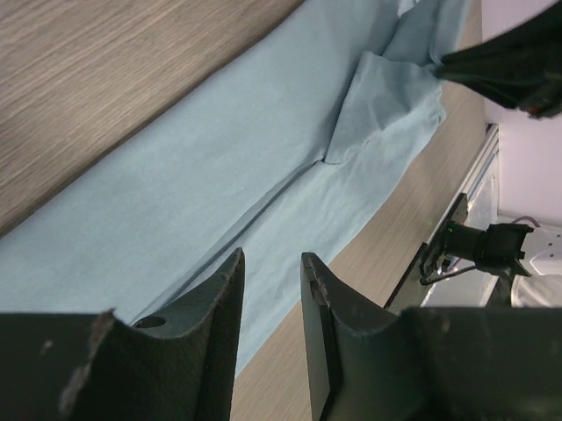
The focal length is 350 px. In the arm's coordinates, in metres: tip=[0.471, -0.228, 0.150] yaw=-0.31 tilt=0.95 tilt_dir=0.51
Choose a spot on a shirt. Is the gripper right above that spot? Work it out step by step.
Shirt: pixel (220, 175)
Where the gripper would land: (147, 207)
Gap right in the image ≈ 0.062 m
Gap up in the image ≈ 0.017 m
Image right, in the arm's axes = (cos(yaw), sin(yaw)) = (cos(-0.31), sin(-0.31)) = (0.952, -0.305)
Image up, in the arm's axes = (-sin(yaw), cos(yaw)) = (0.305, 0.952)
Move = gap right × image right + gap up × image up = 0.062 × (0.952, -0.305) + 0.017 × (0.305, 0.952) = (0.064, -0.003) m
New position = tip + move = (0.471, -0.228) + (0.064, -0.003) = (0.535, -0.231) m
Length of the move = √(0.064² + (-0.003)²) = 0.064 m
Lined up (within 0.02 m)? 0.064 ≥ 0.02, so no
